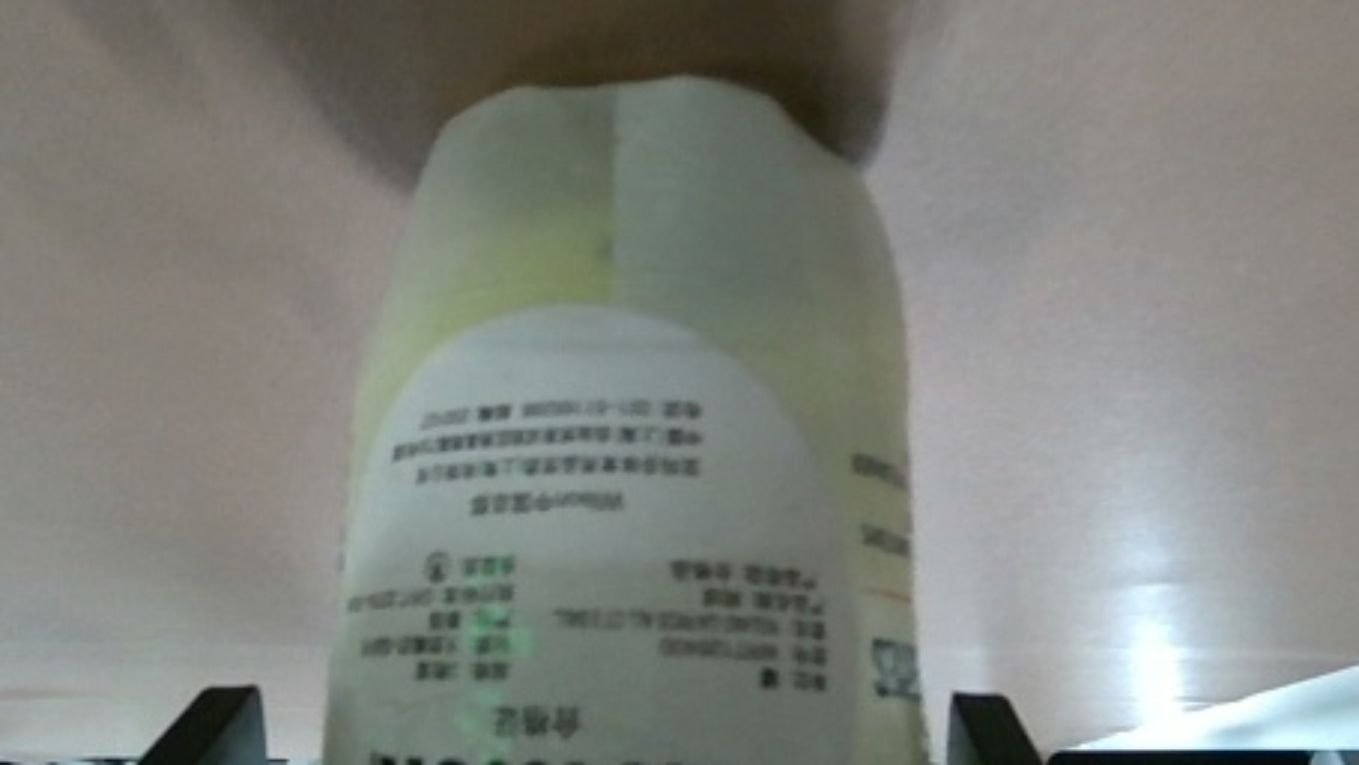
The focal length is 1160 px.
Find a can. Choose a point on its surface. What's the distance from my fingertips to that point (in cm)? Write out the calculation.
Where the fingertips would meet: at (605, 758), depth ~ 16.4 cm
Can: at (625, 608), depth ~ 11.5 cm
Forward = object depth - fingertip depth = 11.5 - 16.4 = -4.9 cm
Right of the fingertips ~ 0.5 cm
Down from the fingertips ~ -3.4 cm
Total distance = sqrt(forward**2 + right**2 + down**2) = sqrt((-4.9)**2 + 0.5**2 + (-3.4)**2) = 6.0 cm
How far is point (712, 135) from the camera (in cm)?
14.3
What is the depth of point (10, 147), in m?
0.170
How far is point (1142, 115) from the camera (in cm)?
16.2
